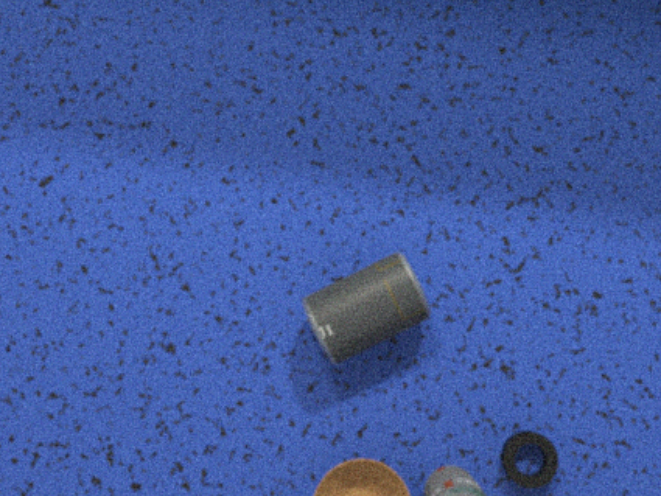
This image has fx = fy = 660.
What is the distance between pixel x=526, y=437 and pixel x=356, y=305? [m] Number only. 0.215
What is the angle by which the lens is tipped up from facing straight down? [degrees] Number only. 12
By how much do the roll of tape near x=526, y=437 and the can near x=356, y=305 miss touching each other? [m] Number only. 0.145
